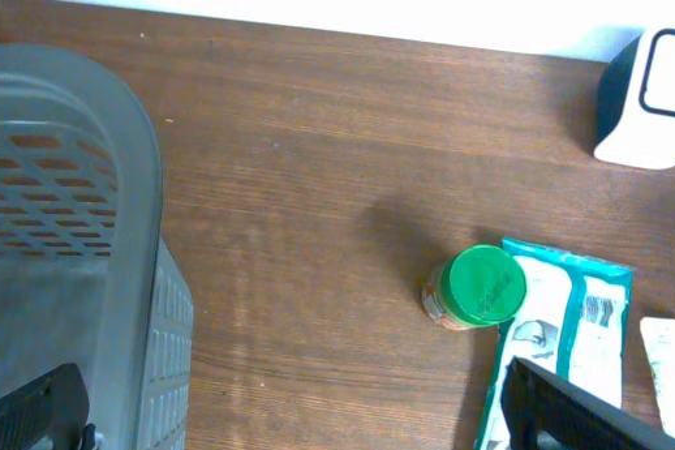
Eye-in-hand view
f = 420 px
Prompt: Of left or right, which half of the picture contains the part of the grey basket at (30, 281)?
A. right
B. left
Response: B

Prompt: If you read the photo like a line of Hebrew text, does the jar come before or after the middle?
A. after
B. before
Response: B

